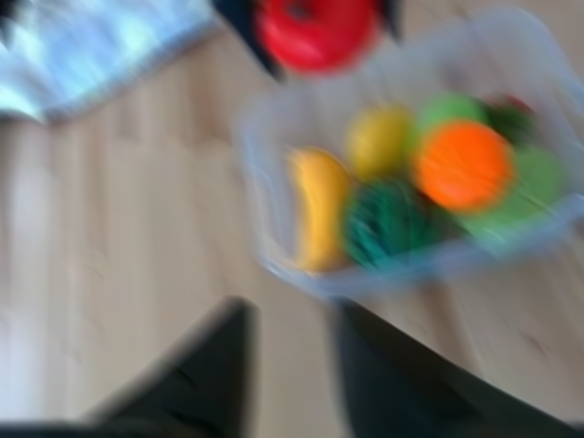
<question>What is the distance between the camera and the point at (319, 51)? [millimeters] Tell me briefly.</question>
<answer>Looks like 232 millimetres.</answer>
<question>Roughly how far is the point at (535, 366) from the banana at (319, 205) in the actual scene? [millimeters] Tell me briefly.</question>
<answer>Somewhere around 165 millimetres.</answer>
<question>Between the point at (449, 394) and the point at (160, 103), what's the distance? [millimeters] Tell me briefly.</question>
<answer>Roughly 485 millimetres.</answer>
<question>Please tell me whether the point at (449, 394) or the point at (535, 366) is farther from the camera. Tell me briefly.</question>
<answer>The more distant is the point at (535, 366).</answer>
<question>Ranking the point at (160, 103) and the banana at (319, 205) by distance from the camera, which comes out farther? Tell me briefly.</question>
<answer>The point at (160, 103).</answer>
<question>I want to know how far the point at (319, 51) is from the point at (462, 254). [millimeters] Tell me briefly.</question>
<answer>My estimate is 155 millimetres.</answer>
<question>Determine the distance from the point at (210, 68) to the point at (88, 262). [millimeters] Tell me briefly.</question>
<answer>About 228 millimetres.</answer>
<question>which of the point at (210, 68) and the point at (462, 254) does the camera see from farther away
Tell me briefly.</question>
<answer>Farther: the point at (210, 68)</answer>
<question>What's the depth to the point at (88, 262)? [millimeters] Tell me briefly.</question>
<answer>Roughly 436 millimetres.</answer>
